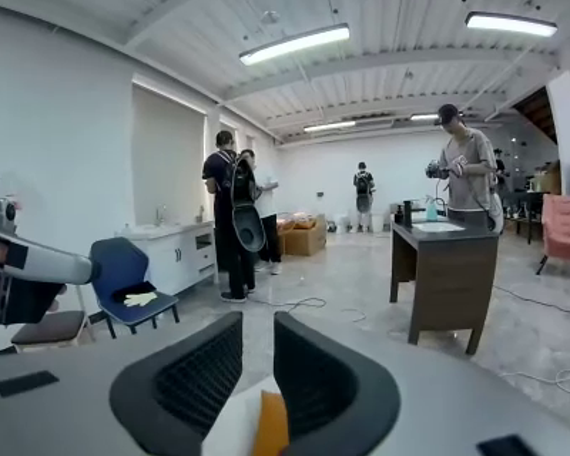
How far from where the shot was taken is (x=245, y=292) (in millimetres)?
2103

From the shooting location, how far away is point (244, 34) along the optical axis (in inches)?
72.16

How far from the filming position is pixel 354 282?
92.24 inches

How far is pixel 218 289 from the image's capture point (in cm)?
233.2

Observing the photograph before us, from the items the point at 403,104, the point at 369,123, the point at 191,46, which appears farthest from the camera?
the point at 369,123

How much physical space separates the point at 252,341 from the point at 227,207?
1.140 meters

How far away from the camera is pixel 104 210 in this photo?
1.561 m

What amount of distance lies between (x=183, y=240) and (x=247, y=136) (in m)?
3.168

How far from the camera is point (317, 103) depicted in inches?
150.60

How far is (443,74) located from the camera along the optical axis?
8.799ft

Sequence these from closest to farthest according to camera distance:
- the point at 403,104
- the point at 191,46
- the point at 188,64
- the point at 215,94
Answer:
the point at 191,46, the point at 188,64, the point at 215,94, the point at 403,104

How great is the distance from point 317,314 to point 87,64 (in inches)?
122.36

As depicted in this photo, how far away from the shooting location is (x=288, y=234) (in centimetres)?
353.6

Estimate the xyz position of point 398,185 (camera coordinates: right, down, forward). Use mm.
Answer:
(2610, -925, 4655)

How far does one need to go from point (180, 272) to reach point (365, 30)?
3.337 m

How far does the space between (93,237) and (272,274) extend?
2062 millimetres

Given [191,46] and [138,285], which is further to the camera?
[191,46]

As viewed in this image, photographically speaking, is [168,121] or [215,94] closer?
[168,121]

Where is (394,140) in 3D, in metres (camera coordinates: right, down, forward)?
(2.490, -1.923, 4.416)

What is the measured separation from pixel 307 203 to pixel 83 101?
4710mm

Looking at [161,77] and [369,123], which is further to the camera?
[369,123]

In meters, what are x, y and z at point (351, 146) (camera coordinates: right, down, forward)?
(1.566, -1.877, 4.738)

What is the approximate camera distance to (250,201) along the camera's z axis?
1996mm
